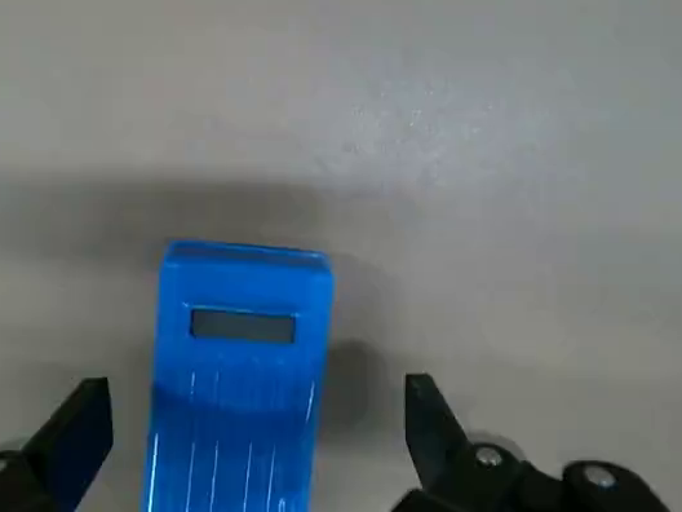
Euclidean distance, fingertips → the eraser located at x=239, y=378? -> Roughly 1.1 centimetres.
